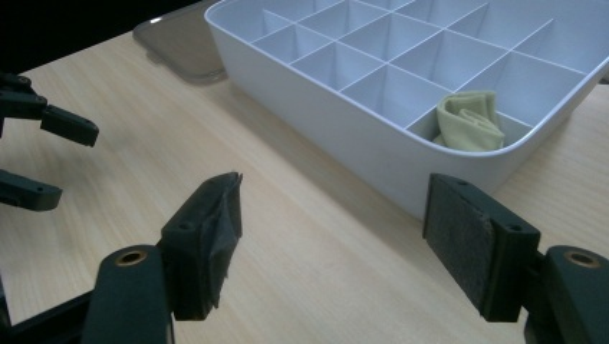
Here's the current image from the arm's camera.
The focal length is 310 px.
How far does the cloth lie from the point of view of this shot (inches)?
7.7 in.
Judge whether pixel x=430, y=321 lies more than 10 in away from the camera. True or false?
False.
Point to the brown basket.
I don't see the brown basket anywhere in the frame.
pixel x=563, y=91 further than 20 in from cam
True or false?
False.
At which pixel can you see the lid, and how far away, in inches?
x=183, y=43, 17.3 in
